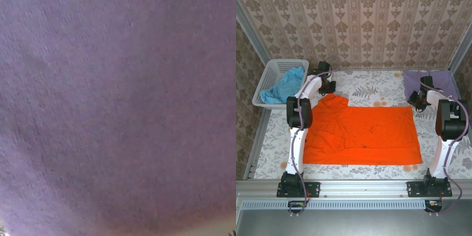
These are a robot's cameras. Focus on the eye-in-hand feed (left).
how far away is the lavender t-shirt at (219, 61) from the camera in this shot
~7.5 centimeters
Estimate the camera's range to the spot at (111, 60).
~8.6 centimeters
What distance separates the spot at (164, 16) from the lavender t-shirt at (219, 61)?
~1.3 centimeters
What distance separates the spot at (195, 129) from the camera?
~7.9 centimeters
